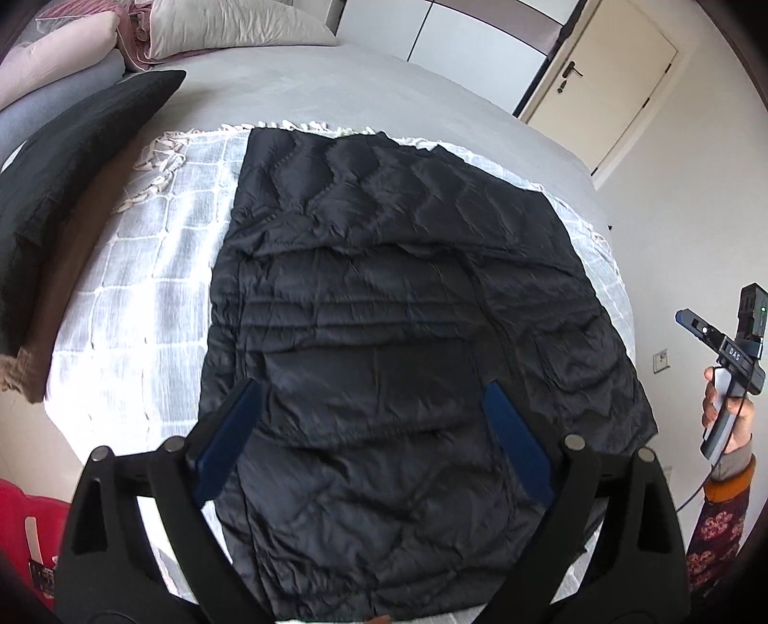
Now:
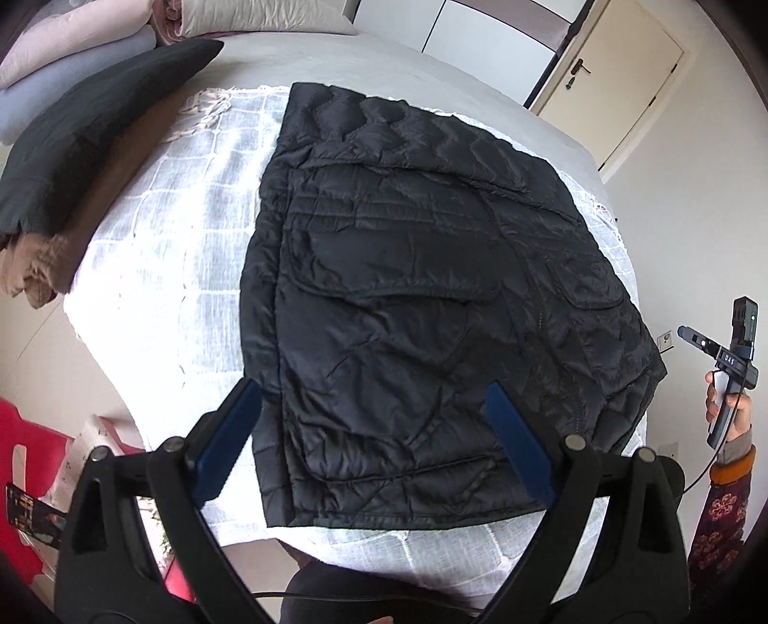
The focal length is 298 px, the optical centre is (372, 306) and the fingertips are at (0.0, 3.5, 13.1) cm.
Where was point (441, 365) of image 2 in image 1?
[404, 503]
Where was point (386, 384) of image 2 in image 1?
[346, 528]
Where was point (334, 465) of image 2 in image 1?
[304, 588]
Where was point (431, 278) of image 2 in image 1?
[396, 413]
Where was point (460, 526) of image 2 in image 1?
[422, 617]
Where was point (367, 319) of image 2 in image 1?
[326, 469]
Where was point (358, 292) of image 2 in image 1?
[316, 438]
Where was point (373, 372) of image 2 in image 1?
[334, 518]
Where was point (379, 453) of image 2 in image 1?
[344, 577]
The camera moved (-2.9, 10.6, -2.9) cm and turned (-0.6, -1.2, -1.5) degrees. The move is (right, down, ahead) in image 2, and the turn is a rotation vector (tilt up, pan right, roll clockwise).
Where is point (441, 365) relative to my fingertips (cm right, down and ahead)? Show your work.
Same point in image 1: (404, 503)
Lens distortion: too large to triangulate
Depth ≈ 22.1 cm
Right of the camera ≈ 5.3 cm
Down from the camera ≈ 4.6 cm
Offset = (right, down, depth) - fingertips = (5.3, 4.6, 22.1) - (0.0, 3.5, 13.1) = (5.3, 1.1, 9.0) cm
Would closing now pinch that exact spot? no
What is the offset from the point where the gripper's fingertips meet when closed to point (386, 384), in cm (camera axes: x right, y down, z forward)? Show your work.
Same point in image 1: (346, 528)
Lens distortion: too large to triangulate
Depth ≈ 20.4 cm
Right of the camera ≈ 1.0 cm
Down from the camera ≈ 5.5 cm
Offset = (right, down, depth) - fingertips = (1.0, 5.5, 20.4) - (0.0, 3.5, 13.1) = (1.0, 2.0, 7.3) cm
Would closing now pinch that exact spot? no
